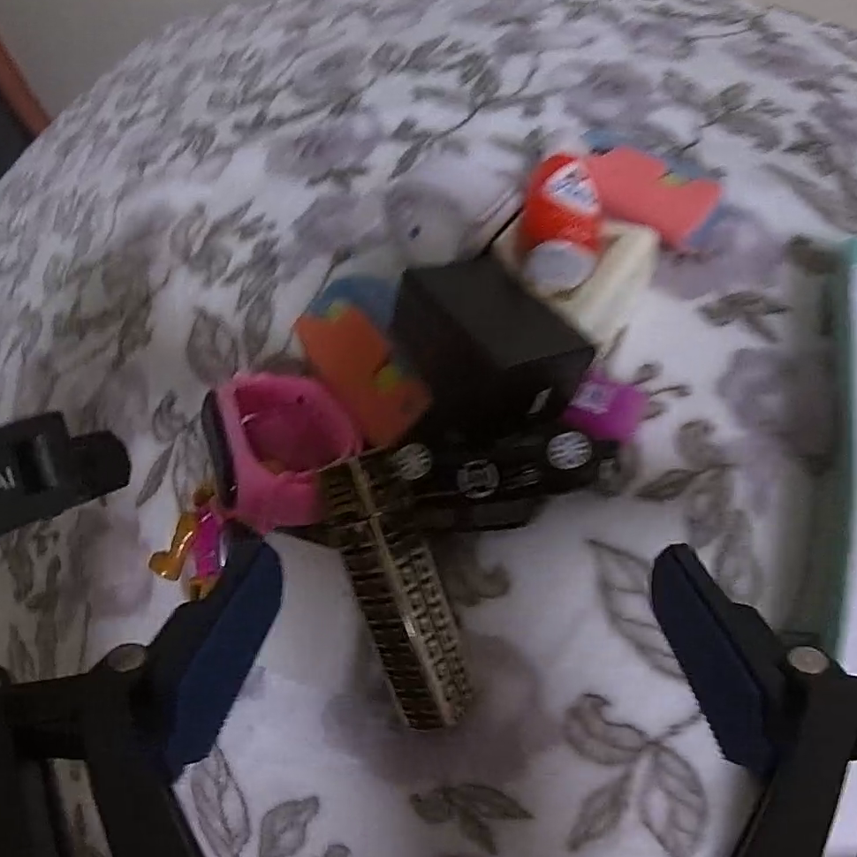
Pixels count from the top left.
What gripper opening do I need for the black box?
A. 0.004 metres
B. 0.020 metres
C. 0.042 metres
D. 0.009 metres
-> C. 0.042 metres
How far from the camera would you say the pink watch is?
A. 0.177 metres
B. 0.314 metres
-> A. 0.177 metres
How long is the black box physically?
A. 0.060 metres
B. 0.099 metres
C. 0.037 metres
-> A. 0.060 metres
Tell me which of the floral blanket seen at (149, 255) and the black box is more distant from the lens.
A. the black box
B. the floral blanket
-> B. the floral blanket
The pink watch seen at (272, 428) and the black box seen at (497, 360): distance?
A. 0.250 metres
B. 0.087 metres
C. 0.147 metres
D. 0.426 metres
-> B. 0.087 metres
